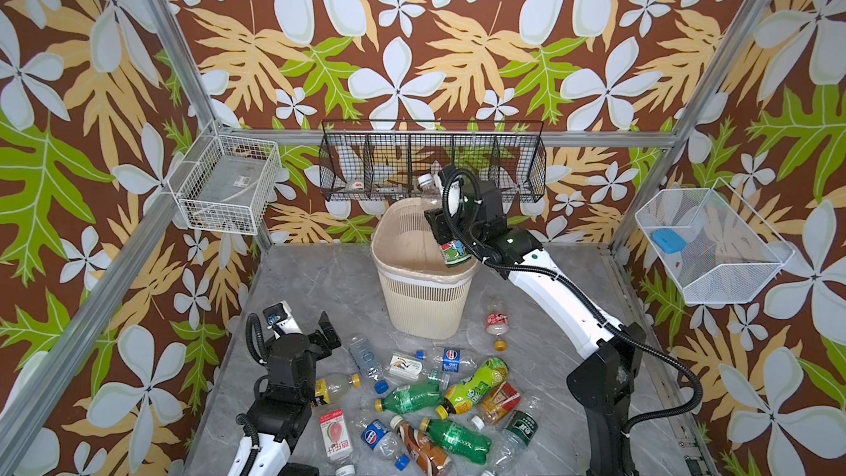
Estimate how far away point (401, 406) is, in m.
0.845
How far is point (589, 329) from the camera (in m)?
0.525
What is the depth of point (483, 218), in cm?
62.5
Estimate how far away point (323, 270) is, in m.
1.161
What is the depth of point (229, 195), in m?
0.836
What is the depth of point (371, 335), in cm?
101.8
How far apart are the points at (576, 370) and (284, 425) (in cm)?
44.7
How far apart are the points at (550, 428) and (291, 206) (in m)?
0.959
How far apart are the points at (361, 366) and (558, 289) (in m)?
0.536
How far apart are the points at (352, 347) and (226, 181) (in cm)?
50.4
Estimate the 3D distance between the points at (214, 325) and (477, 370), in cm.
69.4
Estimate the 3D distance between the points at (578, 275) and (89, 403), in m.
1.202
